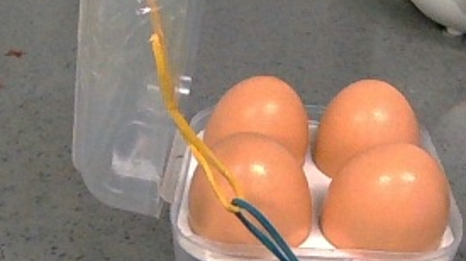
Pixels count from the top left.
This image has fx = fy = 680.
The true width of the smooth egg near [387, 200] is 4 centimetres.
